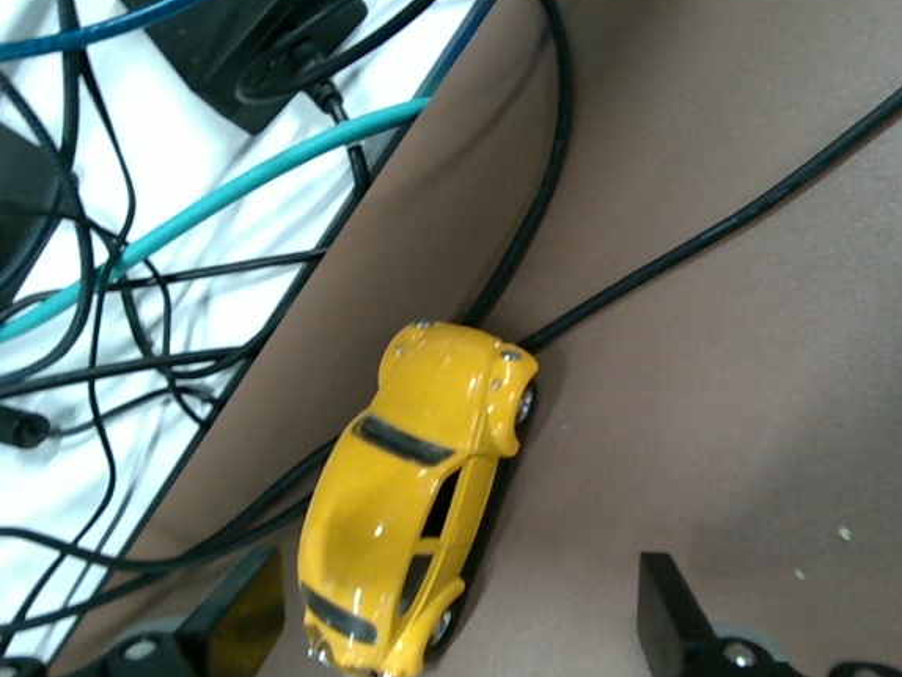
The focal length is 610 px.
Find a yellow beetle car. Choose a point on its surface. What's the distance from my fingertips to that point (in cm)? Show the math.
Where the fingertips would meet: at (466, 564), depth ≈ 16.4 cm
Yellow beetle car: at (414, 481), depth ≈ 16.0 cm
Ahead = object depth - fingertip depth = 16.0 - 16.4 = -0.4 cm
Right of the fingertips ≈ -1.4 cm
Down from the fingertips ≈ -2.3 cm
Total distance = sqrt(ahead^2 + right^2 + down^2) = sqrt((-0.4)^2 + (-1.4)^2 + (-2.3)^2) = 2.7 cm
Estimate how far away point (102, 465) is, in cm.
27.0
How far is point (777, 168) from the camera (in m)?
0.183
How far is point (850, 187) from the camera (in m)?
0.174
